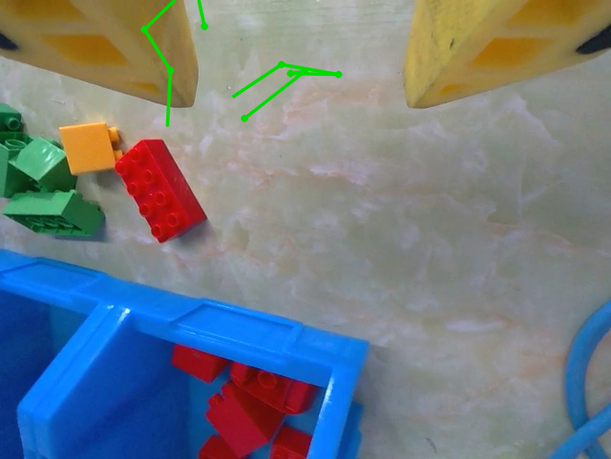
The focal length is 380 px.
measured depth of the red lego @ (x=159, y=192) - 9.5 inches.
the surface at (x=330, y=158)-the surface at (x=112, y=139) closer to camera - The surface at (x=330, y=158).
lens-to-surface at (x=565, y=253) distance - 7.5 inches.
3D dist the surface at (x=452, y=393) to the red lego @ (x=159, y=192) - 8.7 inches.
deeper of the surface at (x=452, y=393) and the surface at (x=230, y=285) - The surface at (x=230, y=285).
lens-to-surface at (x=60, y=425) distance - 7.6 inches.
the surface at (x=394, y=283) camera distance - 8.8 inches.
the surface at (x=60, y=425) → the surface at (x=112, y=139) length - 7.2 inches.
